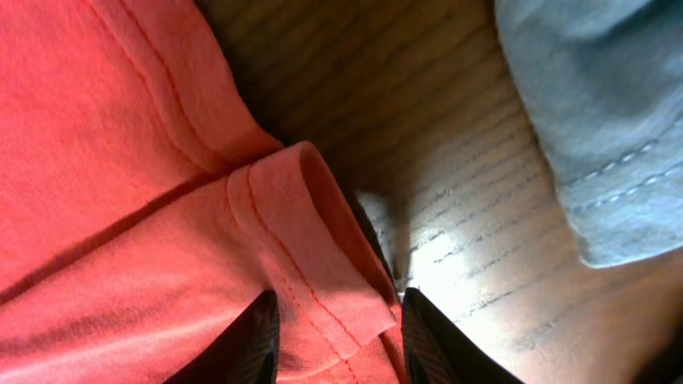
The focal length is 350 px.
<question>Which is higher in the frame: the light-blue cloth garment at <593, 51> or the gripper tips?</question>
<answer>In the frame, the light-blue cloth garment at <593, 51> appears higher than the gripper tips.</answer>
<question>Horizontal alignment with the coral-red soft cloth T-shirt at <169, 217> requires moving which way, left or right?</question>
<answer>Relative to my fingers, the coral-red soft cloth T-shirt at <169, 217> is on my left.</answer>
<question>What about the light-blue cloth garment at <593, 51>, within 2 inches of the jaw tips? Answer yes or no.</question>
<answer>No.</answer>
